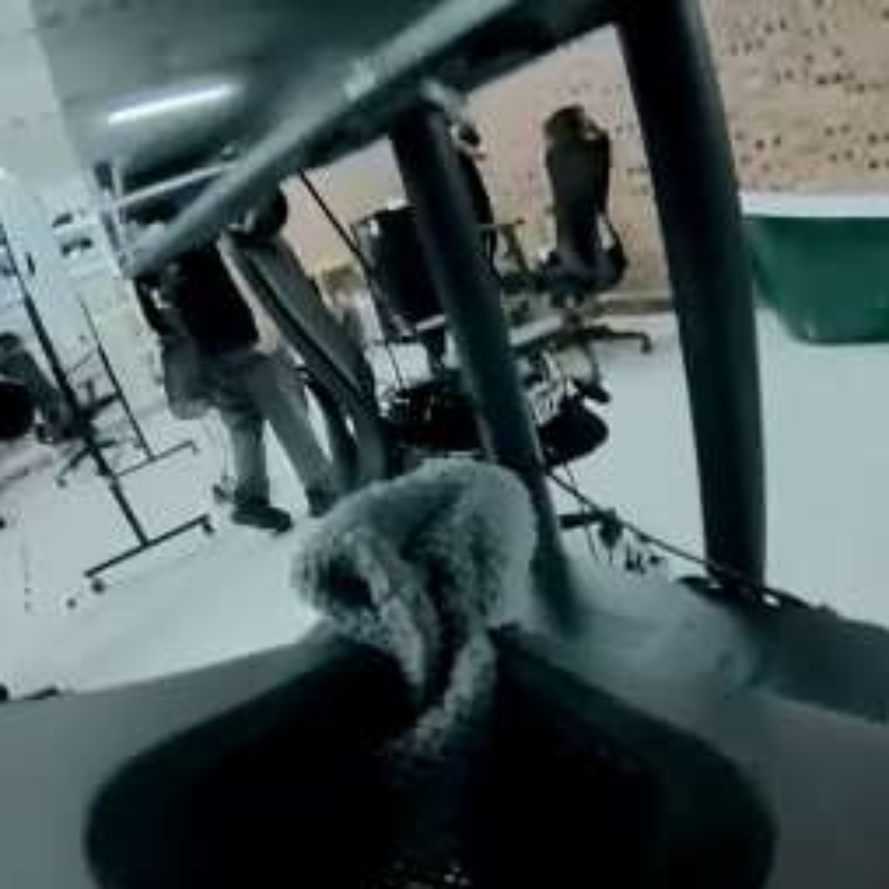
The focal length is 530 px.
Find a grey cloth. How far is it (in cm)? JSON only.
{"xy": [418, 565], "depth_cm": 9.8}
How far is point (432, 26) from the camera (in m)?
0.186
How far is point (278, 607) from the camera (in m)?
1.573
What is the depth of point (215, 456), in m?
2.874
